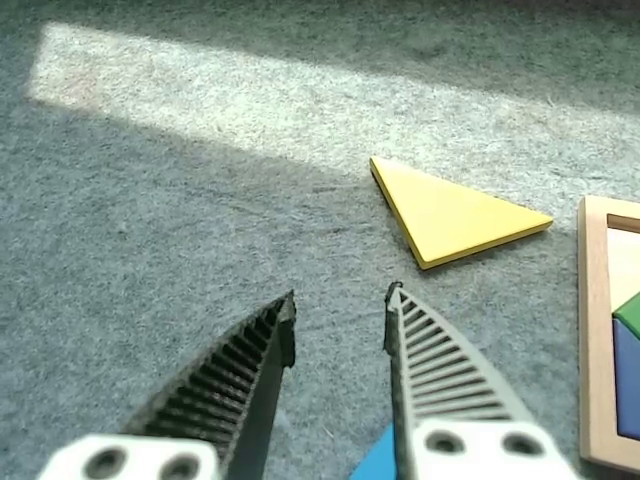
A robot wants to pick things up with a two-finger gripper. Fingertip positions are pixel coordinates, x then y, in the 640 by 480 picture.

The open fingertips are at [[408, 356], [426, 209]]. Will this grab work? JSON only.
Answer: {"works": false, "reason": "finger_hits_object"}

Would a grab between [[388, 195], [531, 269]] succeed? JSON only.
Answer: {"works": false, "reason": "finger_hits_object"}

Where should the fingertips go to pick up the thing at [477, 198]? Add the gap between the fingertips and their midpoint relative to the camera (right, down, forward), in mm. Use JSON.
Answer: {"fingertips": [[415, 289], [460, 178]], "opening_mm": 70, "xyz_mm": [59, -5, 223]}

